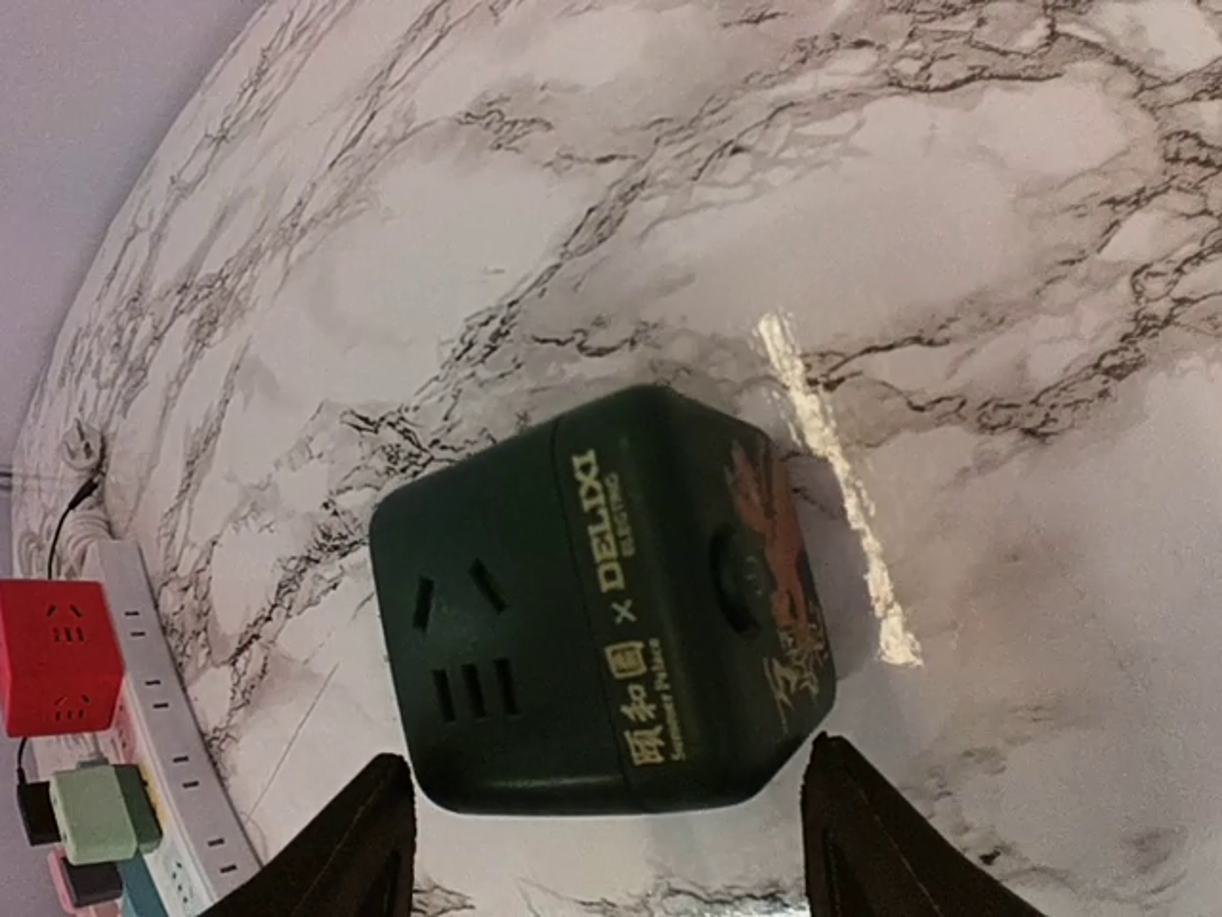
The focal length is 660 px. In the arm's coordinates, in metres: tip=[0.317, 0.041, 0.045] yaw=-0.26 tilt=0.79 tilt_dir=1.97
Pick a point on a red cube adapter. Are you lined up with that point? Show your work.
Red cube adapter: at (62, 660)
Spot straight below the gripper: (602, 787)
Error right in the image ≈ -0.276 m
Error up in the image ≈ -0.018 m, after correcting for the viewing angle (in raw pixels, the point is above the landing spot)
Image right, in the arm's axes = (cos(yaw), sin(yaw)) = (cos(-0.26), sin(-0.26)) = (0.966, -0.257)
Image up, in the arm's axes = (-sin(yaw), cos(yaw)) = (0.257, 0.966)
Move = error right * image right + error up * image up = -0.276 * (0.966, -0.257) + (-0.018) * (0.257, 0.966) = (-0.271, 0.054) m
Target = tip + move = (0.317, 0.041) + (-0.271, 0.054) = (0.046, 0.095) m
Distance to move = sqrt((-0.271)^2 + 0.054^2) = 0.276 m
Lined up (within 0.02 m)? 0.276 >= 0.02, so no
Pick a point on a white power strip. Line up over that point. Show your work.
White power strip: at (201, 860)
Spot straight below the gripper: (602, 787)
Error right in the image ≈ -0.209 m
Error up in the image ≈ -0.098 m
Image right, in the arm's axes = (cos(yaw), sin(yaw)) = (cos(-0.26), sin(-0.26)) = (0.966, -0.257)
Image up, in the arm's axes = (-sin(yaw), cos(yaw)) = (0.257, 0.966)
Move = error right * image right + error up * image up = -0.209 * (0.966, -0.257) + (-0.098) * (0.257, 0.966) = (-0.227, -0.041) m
Target = tip + move = (0.317, 0.041) + (-0.227, -0.041) = (0.090, 0.000) m
Distance to move = sqrt((-0.227)^2 + (-0.041)^2) = 0.231 m
Lined up before moving (within 0.02 m)? 0.231 >= 0.02, so no
